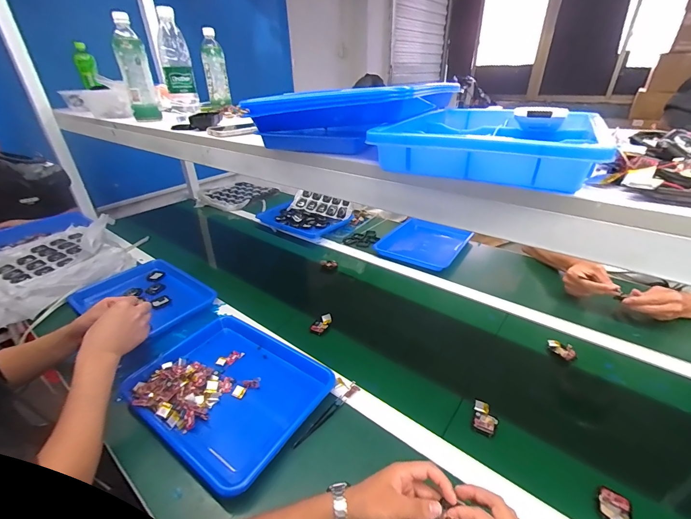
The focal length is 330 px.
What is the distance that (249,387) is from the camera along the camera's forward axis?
596 mm

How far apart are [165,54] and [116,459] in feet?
2.699

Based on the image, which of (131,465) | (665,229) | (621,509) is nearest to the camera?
(665,229)

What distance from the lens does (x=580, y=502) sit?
1.452ft

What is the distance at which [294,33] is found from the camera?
2.184m

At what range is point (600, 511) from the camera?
429mm

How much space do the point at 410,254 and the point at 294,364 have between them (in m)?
0.548

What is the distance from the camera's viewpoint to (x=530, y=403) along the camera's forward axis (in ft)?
2.262

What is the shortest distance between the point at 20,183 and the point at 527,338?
94.1 centimetres

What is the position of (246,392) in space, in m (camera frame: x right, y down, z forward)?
(-0.178, 0.240, 0.590)

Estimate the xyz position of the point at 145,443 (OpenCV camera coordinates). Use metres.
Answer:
(-0.338, 0.311, 0.552)

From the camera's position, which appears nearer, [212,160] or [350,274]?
[212,160]

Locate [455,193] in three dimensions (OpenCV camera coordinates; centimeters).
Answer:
(12.2, -7.3, 36.2)

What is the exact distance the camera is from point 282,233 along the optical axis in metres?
1.222

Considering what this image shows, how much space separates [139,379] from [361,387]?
0.414 meters

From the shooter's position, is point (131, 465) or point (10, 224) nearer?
point (131, 465)

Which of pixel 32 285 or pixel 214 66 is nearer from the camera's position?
pixel 32 285

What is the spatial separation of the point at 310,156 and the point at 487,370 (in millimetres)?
596

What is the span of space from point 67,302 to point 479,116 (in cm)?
103.4

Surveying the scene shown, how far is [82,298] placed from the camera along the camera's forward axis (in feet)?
2.750

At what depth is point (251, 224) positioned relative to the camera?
147.5 centimetres

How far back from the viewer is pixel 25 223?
112.7cm

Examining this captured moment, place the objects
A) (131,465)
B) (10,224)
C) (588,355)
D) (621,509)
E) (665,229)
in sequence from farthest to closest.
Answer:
(10,224) > (588,355) > (131,465) > (621,509) > (665,229)
